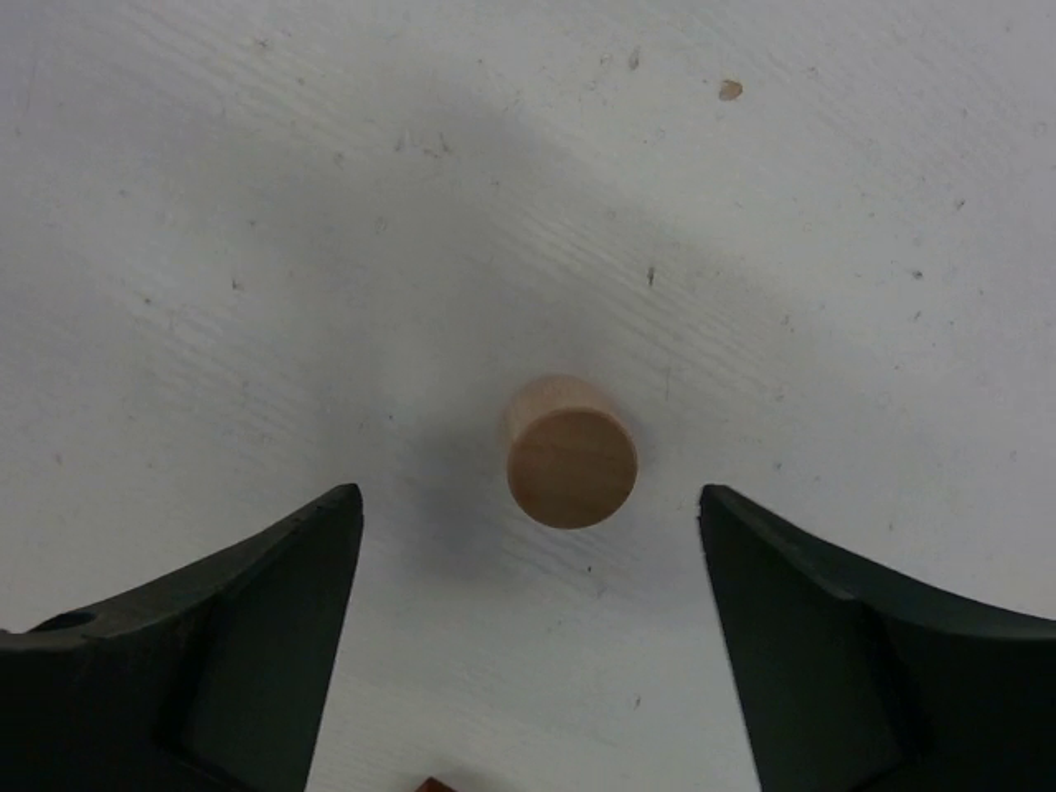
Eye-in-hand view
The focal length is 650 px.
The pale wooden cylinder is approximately 1 in in width.
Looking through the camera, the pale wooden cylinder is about 6 in away.
